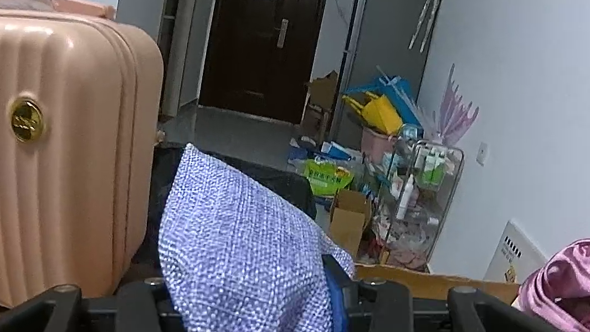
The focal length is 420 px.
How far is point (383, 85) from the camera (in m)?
2.39
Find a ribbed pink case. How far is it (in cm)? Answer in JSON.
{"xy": [11, 218], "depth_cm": 24.4}
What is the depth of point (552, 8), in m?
1.11
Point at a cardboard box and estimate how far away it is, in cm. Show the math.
Position in the image: (350, 213)
Opposite edges: (330, 216), (364, 228)
Apparent size = √((364 − 330)² + (228 − 216)²) = 36 px
Actual size ≈ 17.3 cm
Depth = focal length × actual size ÷ apparent size = 420 × 17.3 ÷ 36 = 201.8 cm
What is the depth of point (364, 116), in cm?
252.1
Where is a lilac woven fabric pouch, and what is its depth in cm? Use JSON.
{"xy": [239, 255], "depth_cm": 11.2}
